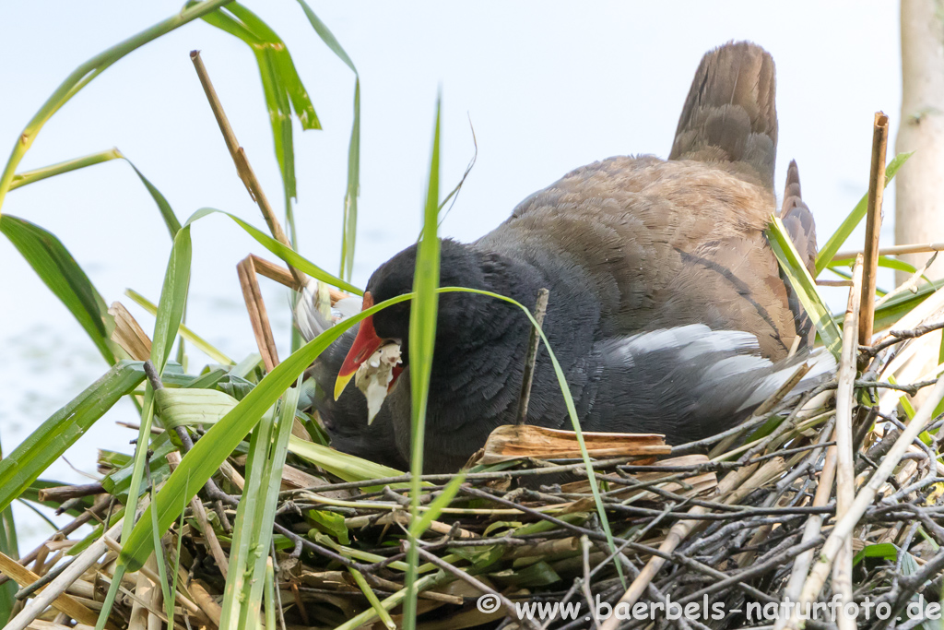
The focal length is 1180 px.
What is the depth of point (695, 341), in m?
0.368
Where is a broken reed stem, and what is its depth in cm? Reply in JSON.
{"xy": [242, 161], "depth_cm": 39.4}
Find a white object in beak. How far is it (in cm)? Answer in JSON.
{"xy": [377, 377], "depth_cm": 38.7}
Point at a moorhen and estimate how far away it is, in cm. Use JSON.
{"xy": [612, 294], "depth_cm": 39.3}
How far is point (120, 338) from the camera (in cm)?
36.3
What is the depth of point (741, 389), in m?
0.356
